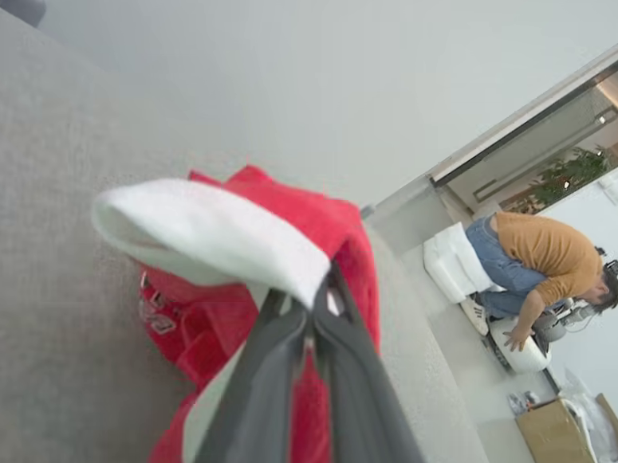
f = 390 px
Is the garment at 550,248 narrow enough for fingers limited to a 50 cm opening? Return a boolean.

true

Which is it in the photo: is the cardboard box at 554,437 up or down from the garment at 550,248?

down

